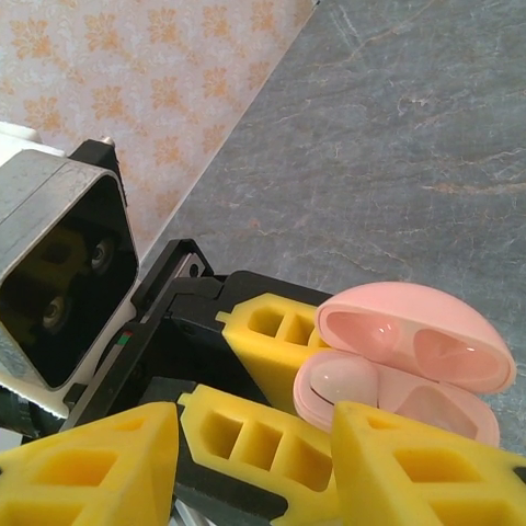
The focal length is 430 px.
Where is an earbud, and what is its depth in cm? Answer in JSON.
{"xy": [344, 378], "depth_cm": 10.8}
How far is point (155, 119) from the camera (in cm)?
69.9
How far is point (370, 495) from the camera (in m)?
0.07
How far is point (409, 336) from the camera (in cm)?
10.4
